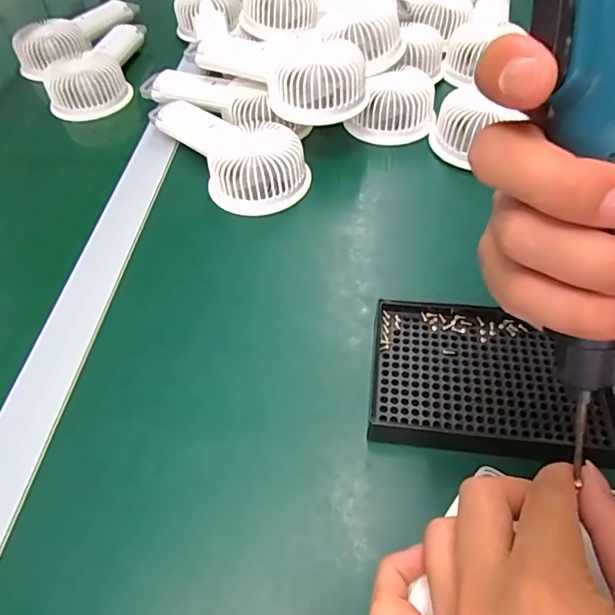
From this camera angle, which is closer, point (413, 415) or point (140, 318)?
point (413, 415)

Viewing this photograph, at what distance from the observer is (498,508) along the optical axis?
17.9cm

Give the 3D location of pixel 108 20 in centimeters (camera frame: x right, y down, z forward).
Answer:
(-25.7, -37.2, 61.3)

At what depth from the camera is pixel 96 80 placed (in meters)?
0.507

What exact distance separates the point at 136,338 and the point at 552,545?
381mm

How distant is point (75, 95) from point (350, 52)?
297 mm

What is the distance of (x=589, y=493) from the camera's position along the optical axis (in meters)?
0.192

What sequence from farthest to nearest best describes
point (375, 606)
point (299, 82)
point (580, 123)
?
1. point (299, 82)
2. point (375, 606)
3. point (580, 123)

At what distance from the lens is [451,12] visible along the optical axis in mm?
515

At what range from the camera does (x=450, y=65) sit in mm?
510

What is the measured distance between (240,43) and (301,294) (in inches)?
9.58

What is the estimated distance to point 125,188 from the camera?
48.7 cm

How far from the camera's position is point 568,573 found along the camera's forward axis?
0.475 ft

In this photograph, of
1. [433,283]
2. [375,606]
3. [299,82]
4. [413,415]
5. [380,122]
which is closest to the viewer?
[375,606]

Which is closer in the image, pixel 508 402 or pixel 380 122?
pixel 508 402

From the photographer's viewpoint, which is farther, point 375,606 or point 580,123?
point 375,606

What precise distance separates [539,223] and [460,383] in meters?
0.157

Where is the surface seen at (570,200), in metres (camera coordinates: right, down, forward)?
(0.075, -0.031, 0.136)

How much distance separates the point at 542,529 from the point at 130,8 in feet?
2.425

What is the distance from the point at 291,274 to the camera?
0.465m

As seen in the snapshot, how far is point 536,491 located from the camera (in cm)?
17.8

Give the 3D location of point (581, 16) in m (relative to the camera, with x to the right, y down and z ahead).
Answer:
(0.074, -0.078, 0.128)

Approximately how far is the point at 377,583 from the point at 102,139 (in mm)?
543
